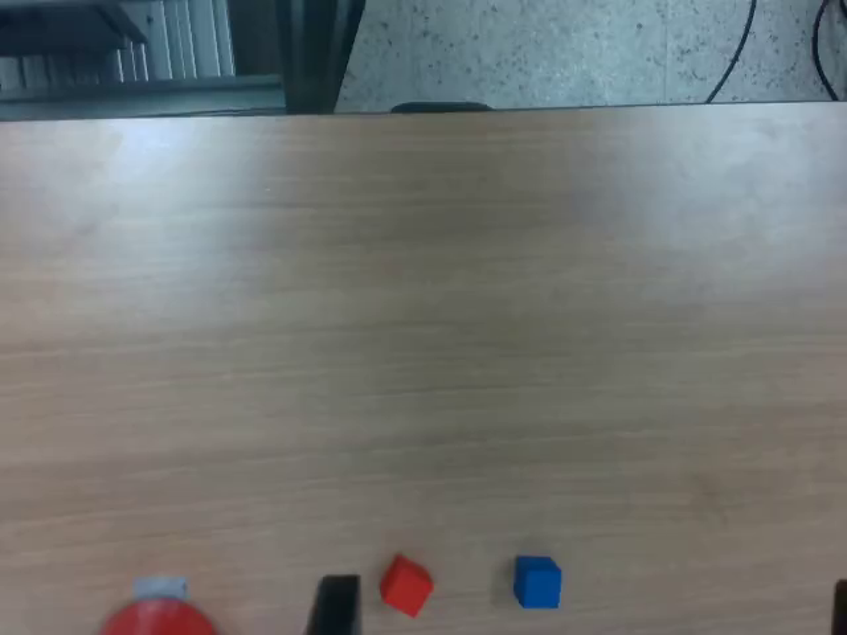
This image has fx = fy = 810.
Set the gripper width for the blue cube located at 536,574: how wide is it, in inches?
1.2 in
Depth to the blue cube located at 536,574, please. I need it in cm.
54.2 cm
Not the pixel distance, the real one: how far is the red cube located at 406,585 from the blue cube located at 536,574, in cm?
8.8 cm
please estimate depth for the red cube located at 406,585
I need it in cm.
52.6 cm
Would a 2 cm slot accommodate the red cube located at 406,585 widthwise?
nope
